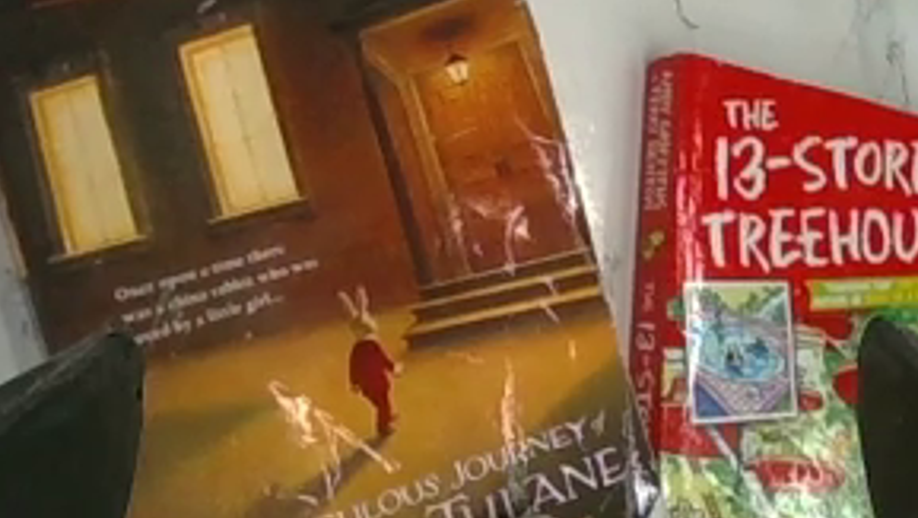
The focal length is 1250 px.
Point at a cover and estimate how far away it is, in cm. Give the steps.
Pixel: (258, 84)
Opposite edges: (20, 254), (557, 120)
Span in pixels = √((557 - 20)² + (254 - 120)²) = 553 px
True span ≈ 12.5 cm
Distance from the camera = focal length × true span / span in pixels = 1250 × 12.5 / 553 = 28.3 cm
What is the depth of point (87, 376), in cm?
13.1
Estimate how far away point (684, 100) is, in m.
0.35
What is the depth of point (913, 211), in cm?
38.2
